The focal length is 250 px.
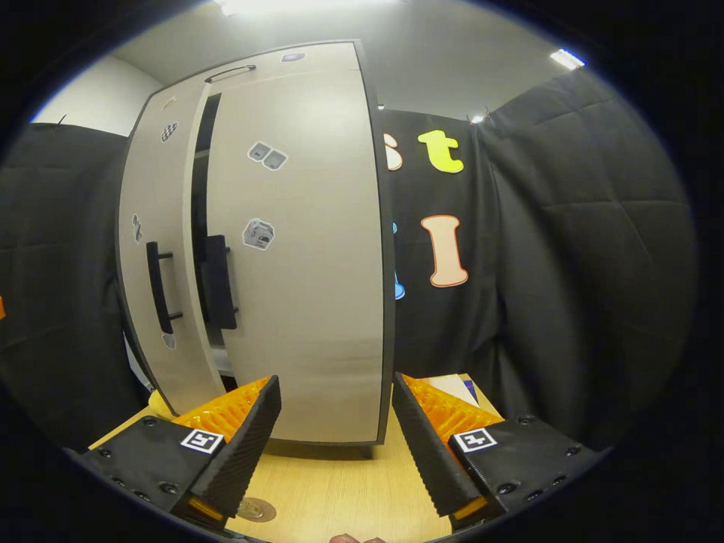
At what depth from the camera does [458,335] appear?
910 millimetres

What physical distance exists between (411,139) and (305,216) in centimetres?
90.3

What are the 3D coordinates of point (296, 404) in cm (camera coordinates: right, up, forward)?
(-10.8, -26.2, 34.1)

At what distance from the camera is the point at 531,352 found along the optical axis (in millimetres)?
698

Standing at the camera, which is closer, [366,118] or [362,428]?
[366,118]

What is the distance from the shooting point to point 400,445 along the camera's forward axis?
471mm

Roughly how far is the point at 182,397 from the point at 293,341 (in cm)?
31.1

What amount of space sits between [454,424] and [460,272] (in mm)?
895

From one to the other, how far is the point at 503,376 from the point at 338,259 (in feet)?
3.272

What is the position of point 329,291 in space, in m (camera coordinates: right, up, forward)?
(-0.043, -0.030, 0.314)

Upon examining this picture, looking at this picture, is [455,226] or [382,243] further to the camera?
[455,226]

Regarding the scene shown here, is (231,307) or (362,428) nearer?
(231,307)

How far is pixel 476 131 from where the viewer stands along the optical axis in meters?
0.910

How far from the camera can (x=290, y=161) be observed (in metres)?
0.280

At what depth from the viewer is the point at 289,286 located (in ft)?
1.006

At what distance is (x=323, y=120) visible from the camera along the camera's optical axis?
27.6 centimetres

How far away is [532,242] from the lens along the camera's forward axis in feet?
2.372
